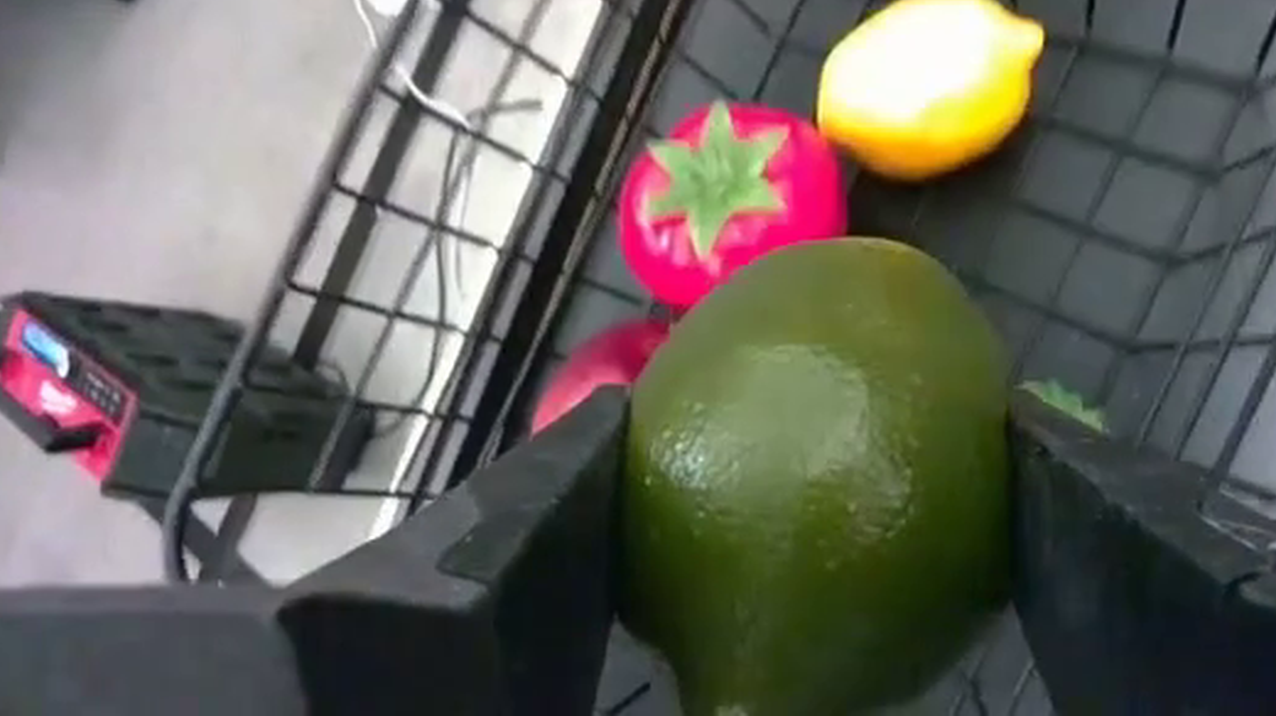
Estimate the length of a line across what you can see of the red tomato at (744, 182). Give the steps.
True size ≈ 6.7 cm
Edges: (622, 241), (826, 144)
Apparent size = √((826 - 622)² + (241 - 144)²) = 226 px
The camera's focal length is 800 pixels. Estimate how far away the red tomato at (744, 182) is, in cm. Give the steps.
Depth = focal length × true size / apparent size = 800 × 6.7 / 226 = 23.7 cm
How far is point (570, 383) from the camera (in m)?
0.228
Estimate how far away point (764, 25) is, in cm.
30.4
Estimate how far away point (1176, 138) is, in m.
0.240
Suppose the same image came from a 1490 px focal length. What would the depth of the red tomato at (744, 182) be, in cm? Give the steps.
Depth = focal length × true size / apparent size = 1490 × 6.7 / 226 = 44.2 cm
